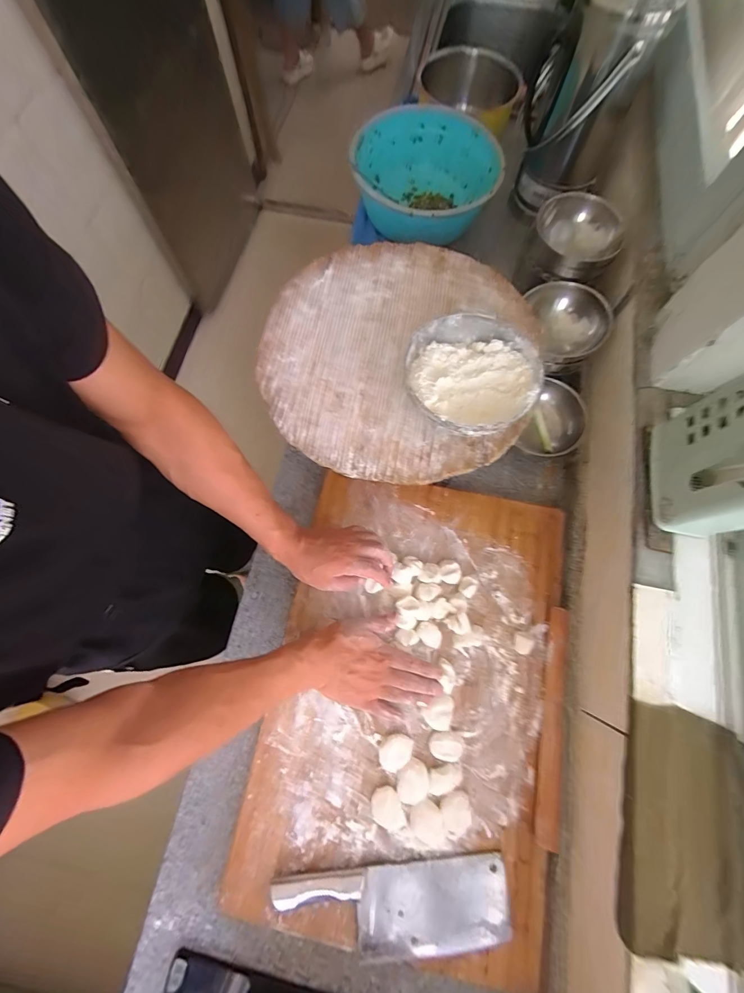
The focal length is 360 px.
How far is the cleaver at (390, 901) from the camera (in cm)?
42.9
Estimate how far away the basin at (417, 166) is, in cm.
73.8
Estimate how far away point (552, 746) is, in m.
0.471
